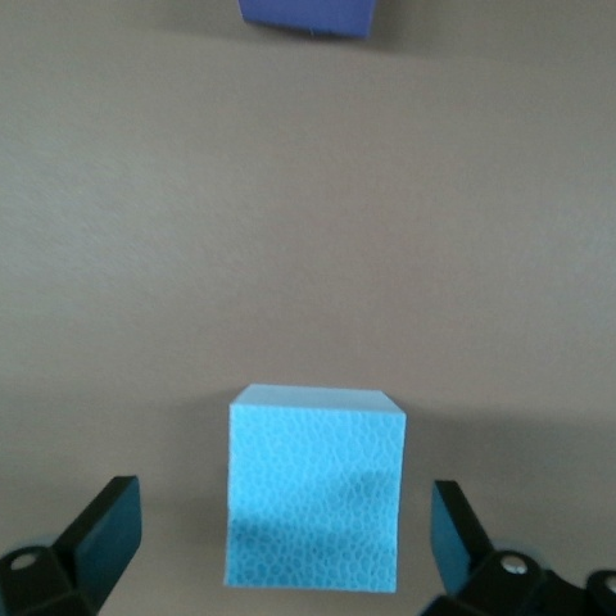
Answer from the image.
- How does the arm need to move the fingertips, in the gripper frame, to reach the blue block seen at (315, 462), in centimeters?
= right: 0.8, up: 0.9, forward: 0.2
